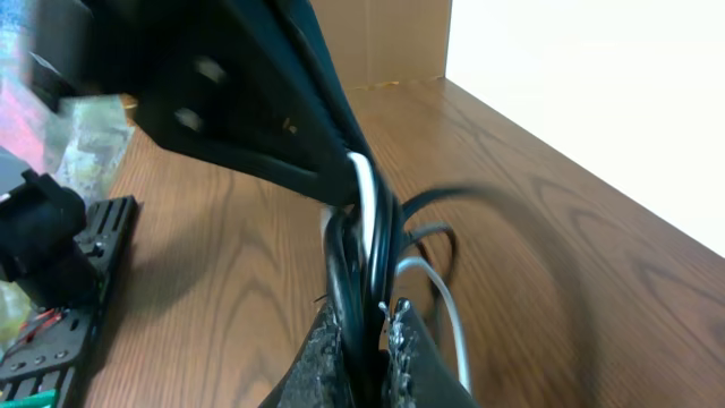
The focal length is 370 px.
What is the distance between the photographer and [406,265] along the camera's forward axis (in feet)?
1.522

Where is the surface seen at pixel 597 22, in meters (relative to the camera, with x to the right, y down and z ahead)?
(0.362, -0.272, 0.551)

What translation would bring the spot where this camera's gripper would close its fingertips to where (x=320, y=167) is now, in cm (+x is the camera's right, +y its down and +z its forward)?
(-1.3, -4.7, 3.4)

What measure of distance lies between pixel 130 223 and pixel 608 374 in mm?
638

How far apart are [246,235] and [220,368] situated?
0.202 meters

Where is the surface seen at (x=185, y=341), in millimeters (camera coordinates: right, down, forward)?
(-189, 152, 396)

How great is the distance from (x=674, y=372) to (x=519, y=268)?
6.65 inches

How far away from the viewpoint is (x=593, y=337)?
1.241ft

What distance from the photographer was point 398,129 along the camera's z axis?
77.6cm

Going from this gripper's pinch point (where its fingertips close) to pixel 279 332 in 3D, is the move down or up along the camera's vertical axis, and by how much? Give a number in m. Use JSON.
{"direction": "down", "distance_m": 0.108}

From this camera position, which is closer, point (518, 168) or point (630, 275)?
point (630, 275)

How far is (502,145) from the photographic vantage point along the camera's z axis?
27.62 inches

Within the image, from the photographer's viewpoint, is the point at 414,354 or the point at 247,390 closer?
the point at 414,354

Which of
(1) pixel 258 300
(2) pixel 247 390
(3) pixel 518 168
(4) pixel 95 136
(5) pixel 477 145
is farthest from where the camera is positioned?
(4) pixel 95 136

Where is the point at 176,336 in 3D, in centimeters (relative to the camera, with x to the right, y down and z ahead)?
(-20.2, 14.8, 40.3)

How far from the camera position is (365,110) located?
86.6 centimetres

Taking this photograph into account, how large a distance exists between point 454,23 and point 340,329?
1.000m

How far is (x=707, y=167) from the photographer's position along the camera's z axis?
0.450m

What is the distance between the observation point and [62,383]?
1.139 ft

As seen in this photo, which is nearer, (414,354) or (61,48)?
(414,354)

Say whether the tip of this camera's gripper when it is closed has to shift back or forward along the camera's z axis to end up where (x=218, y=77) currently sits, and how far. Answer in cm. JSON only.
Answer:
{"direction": "forward", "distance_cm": 2.8}

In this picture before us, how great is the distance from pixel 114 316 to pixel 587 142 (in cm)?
73.3

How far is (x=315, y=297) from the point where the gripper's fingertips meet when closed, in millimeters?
355

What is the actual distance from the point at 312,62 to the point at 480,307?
364mm

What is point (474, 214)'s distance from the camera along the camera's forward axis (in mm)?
545

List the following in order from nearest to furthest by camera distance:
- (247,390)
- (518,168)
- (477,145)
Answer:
(247,390) → (518,168) → (477,145)

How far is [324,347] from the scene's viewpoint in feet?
0.231
